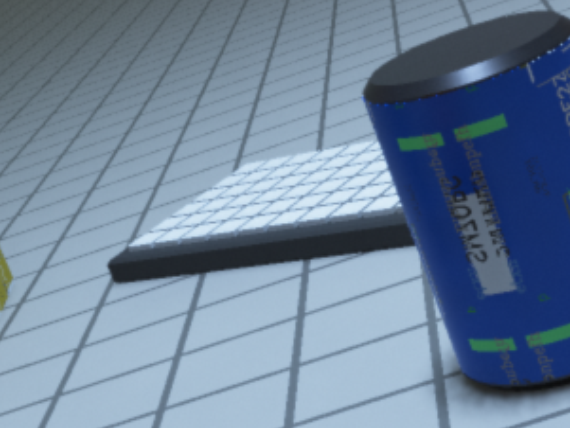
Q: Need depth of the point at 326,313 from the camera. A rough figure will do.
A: That's 653 mm.
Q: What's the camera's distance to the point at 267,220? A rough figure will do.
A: 758 mm from the camera.
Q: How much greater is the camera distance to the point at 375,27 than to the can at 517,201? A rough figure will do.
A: My estimate is 790 mm.
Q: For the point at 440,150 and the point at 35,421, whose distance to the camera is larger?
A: The point at 35,421 is farther.
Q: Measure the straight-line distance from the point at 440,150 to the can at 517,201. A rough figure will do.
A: 29 mm or so.
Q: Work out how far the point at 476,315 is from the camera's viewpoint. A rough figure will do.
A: That's 505 mm.
